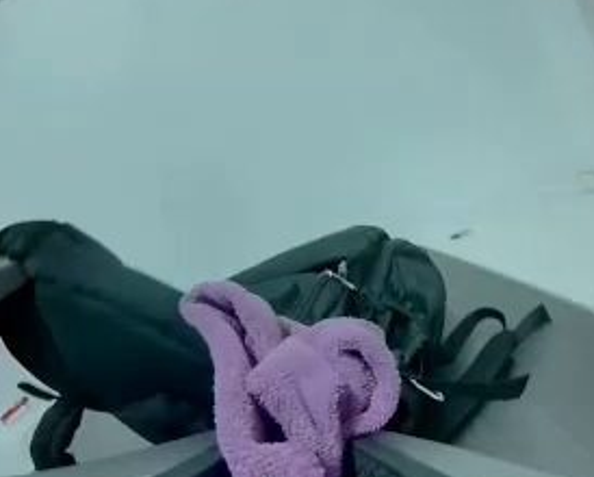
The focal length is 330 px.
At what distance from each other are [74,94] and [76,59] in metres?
0.11

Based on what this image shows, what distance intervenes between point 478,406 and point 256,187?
2.481ft

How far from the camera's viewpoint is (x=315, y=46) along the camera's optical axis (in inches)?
34.36

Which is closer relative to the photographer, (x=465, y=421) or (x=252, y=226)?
(x=465, y=421)

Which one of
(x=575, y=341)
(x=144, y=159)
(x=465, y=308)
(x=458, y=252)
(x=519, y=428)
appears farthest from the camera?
(x=144, y=159)

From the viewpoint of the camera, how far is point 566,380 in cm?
27.9

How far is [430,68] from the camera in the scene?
0.90 metres

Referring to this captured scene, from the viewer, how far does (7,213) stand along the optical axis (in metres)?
0.85

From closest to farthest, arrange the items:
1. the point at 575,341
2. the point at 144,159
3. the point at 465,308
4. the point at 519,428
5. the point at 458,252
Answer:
the point at 519,428 < the point at 575,341 < the point at 465,308 < the point at 458,252 < the point at 144,159

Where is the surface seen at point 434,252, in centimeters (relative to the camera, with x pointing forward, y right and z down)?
(82.8, 36.5, 3.4)

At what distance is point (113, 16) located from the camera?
80.9 cm

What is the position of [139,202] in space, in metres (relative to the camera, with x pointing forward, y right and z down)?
(0.887, -0.448, -0.107)

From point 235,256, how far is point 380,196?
0.46 metres

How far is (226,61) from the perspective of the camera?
86.0cm

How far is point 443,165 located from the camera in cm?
93.4

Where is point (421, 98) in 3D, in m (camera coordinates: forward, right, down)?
(0.907, 0.365, -0.419)

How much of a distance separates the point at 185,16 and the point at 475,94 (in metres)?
0.89

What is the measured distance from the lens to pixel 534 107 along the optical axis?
3.027 feet

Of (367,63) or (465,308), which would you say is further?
(367,63)

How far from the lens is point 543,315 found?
0.39 m

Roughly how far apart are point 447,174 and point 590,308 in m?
0.65

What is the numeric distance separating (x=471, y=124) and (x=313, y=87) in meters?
0.49

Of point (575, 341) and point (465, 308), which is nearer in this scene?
point (575, 341)
